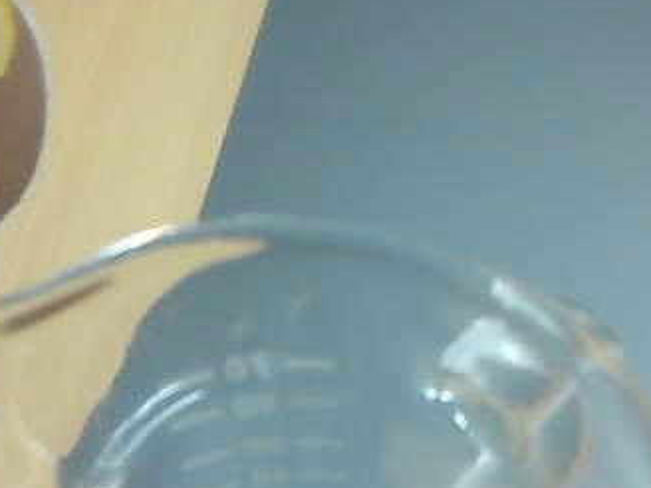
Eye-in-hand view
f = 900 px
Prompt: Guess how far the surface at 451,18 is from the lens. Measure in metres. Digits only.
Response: 2.038

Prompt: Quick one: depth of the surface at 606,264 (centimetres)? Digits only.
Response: 167.5

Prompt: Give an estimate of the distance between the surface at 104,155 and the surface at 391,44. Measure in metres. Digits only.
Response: 1.561

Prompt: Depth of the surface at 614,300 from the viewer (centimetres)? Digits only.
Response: 164.2

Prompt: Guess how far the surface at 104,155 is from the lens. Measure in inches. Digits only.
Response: 21.7

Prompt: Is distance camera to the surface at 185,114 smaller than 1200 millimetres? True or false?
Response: True

